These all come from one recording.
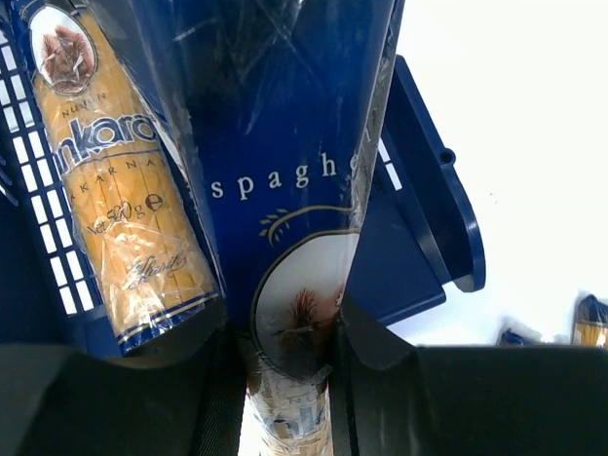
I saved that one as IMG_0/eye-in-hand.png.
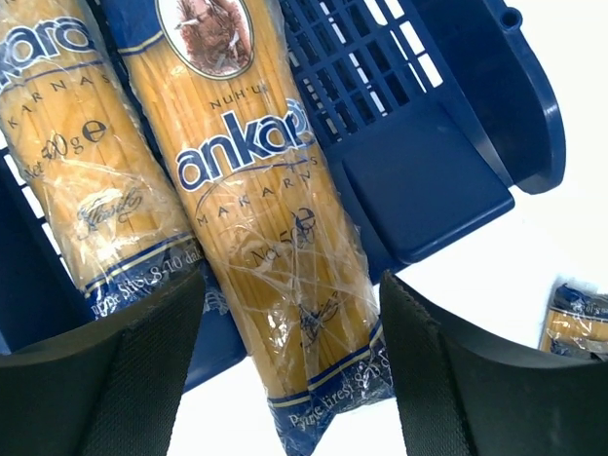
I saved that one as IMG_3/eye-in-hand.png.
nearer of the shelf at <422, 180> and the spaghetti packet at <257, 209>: the spaghetti packet
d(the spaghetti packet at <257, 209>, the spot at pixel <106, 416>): 10 centimeters
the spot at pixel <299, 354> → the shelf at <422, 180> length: 10 centimeters
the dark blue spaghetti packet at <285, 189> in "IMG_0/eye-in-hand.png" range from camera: 7 centimeters
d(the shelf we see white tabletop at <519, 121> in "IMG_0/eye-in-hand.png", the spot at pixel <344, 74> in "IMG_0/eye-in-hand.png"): 50 centimeters
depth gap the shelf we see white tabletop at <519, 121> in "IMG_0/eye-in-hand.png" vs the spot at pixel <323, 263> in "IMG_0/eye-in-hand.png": 39 centimeters
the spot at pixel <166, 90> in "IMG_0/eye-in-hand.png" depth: 6 centimeters
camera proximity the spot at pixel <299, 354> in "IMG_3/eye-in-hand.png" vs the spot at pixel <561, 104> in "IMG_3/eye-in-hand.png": the spot at pixel <299, 354> in "IMG_3/eye-in-hand.png"
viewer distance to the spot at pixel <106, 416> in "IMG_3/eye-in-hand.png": 7 centimeters
